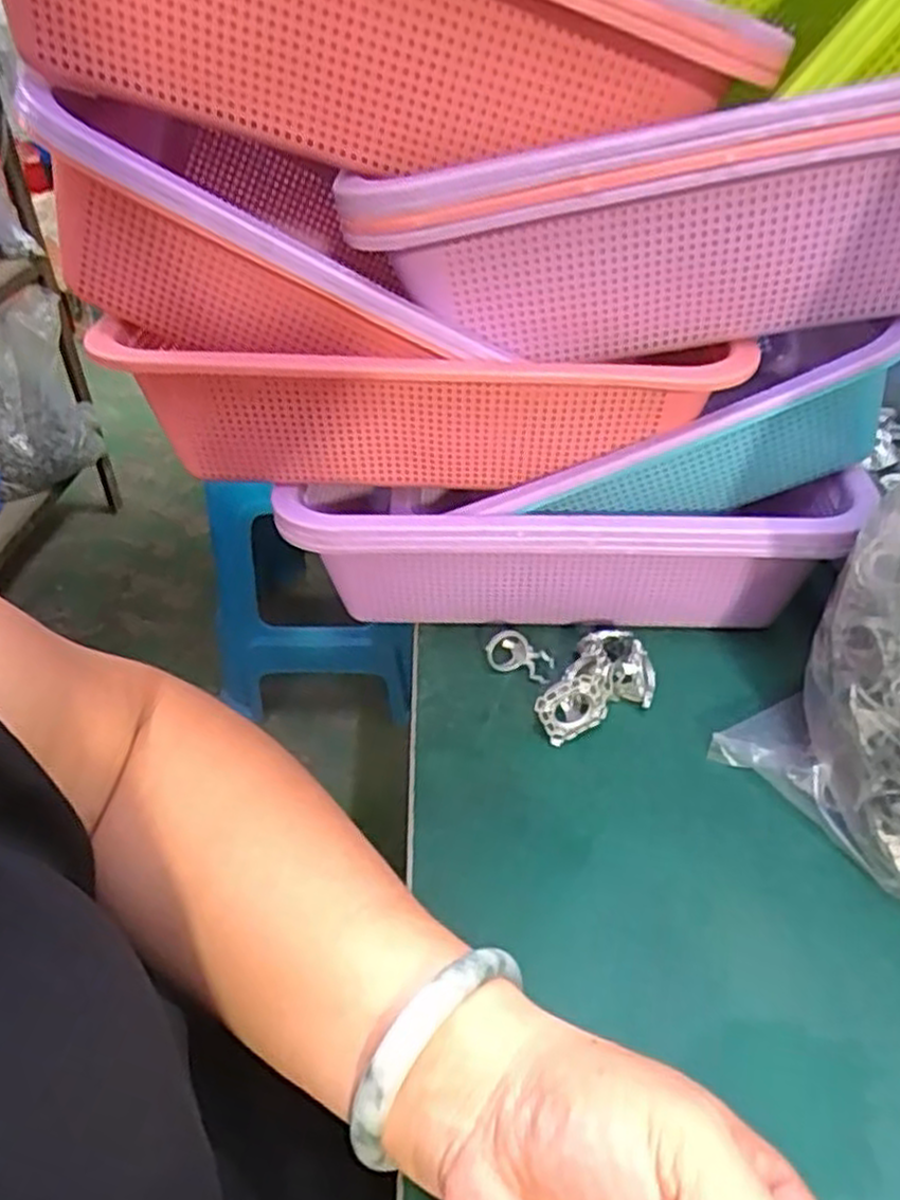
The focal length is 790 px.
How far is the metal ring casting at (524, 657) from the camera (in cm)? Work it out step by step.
Opposite edges: (484, 648), (554, 667)
Real size ~ 3.9 cm
Size in the image = sqrt((554 - 484)**2 + (667 - 648)**2) = 73 px
Distance from the camera = focal length * real size / size in the image = 790 * 3.9 / 73 = 42.2 cm
